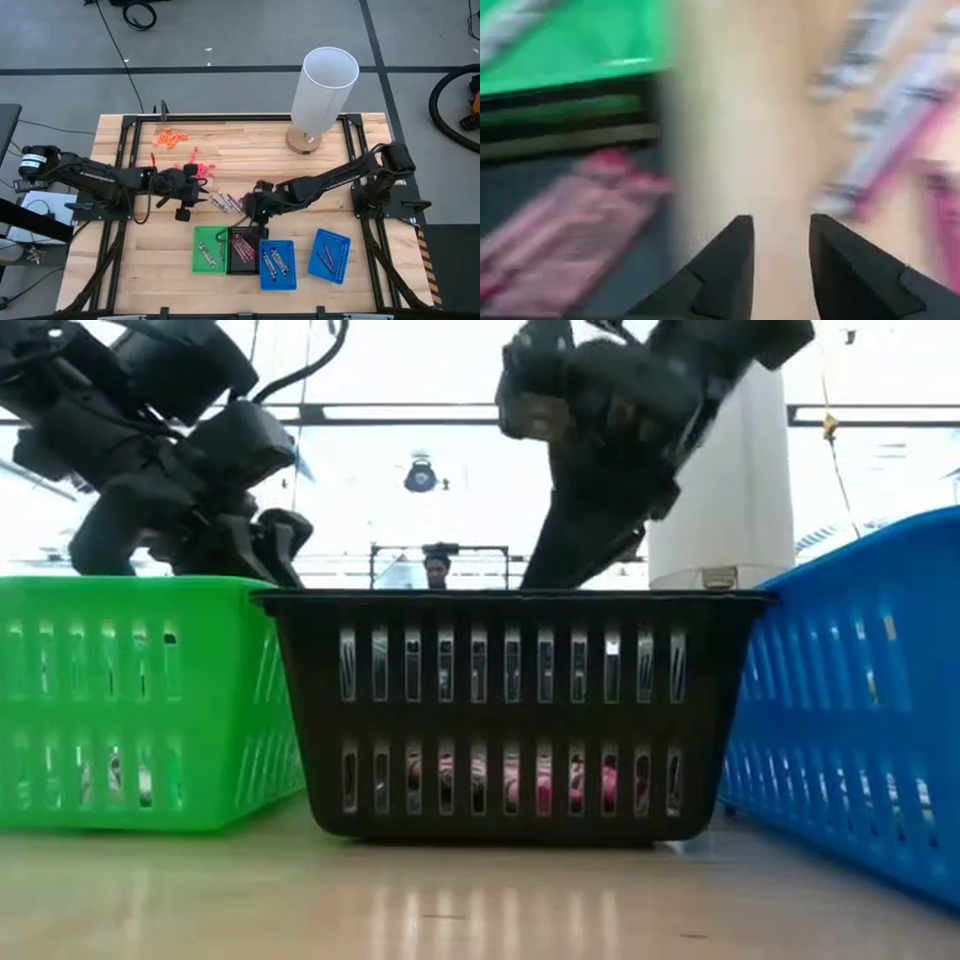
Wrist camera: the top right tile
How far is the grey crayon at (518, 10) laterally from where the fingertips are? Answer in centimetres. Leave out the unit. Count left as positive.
+12.9
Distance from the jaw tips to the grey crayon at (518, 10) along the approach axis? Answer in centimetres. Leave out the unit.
13.3
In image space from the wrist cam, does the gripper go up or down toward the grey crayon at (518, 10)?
up
